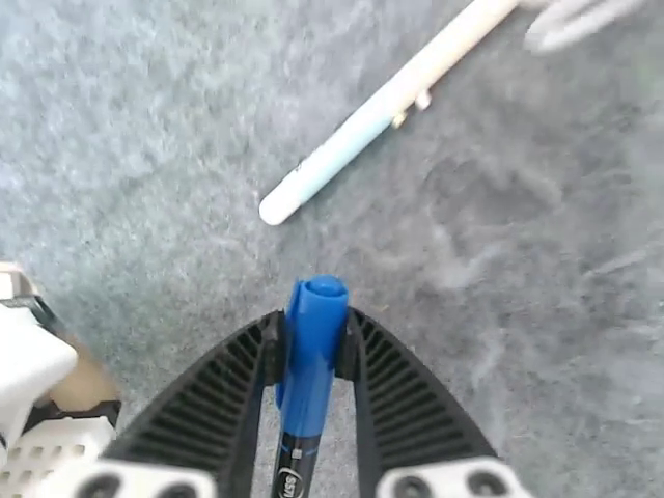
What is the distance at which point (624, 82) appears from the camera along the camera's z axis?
0.644ft

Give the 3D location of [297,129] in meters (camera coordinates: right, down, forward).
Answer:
(-0.019, -0.050, 0.195)

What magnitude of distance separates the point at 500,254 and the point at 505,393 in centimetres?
5.9

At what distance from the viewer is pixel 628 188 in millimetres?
195

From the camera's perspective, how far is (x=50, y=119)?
196mm

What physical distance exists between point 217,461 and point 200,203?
0.438 ft

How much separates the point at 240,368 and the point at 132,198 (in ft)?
0.397

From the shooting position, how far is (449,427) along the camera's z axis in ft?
0.297

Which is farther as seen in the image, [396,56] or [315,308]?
[396,56]

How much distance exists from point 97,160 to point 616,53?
0.729 feet

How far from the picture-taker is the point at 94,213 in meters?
0.197

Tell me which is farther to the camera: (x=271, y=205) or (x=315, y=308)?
(x=271, y=205)

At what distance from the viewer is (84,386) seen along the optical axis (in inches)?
7.78

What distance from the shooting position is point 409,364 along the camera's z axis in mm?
110

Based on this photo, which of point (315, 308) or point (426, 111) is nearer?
point (315, 308)

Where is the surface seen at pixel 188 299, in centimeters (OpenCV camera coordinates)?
(-6.5, 2.1, 19.8)

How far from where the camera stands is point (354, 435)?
0.665 feet

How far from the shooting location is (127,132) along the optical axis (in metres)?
0.196

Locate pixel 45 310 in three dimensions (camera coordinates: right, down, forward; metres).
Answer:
(-0.123, 0.025, 0.194)

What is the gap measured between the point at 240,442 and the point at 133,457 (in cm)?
1.8

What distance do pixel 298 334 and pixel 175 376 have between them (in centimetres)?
9.9
